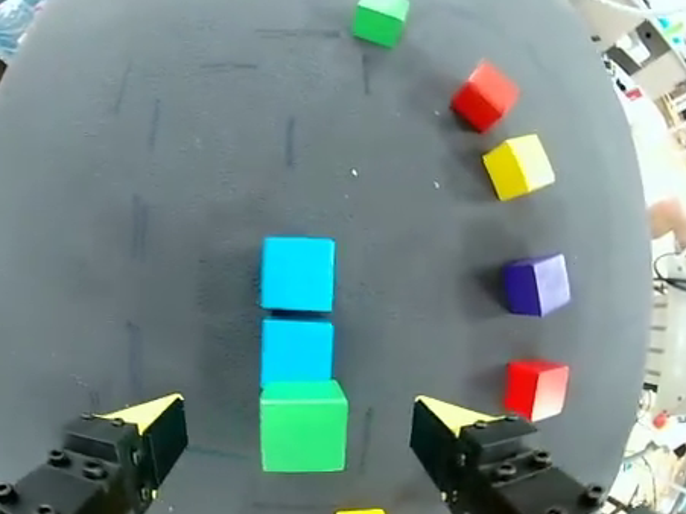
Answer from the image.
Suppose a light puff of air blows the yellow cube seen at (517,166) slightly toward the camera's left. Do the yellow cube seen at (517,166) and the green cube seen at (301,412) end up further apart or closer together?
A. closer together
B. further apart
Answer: A
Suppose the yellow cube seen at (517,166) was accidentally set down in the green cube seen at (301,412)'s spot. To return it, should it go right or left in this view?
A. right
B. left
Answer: A
